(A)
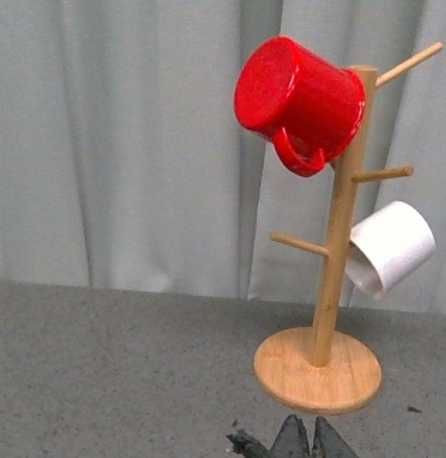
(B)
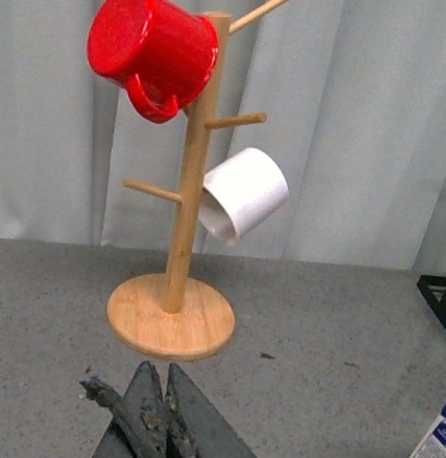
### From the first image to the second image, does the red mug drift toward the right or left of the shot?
Left

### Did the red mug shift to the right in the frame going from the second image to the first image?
Yes

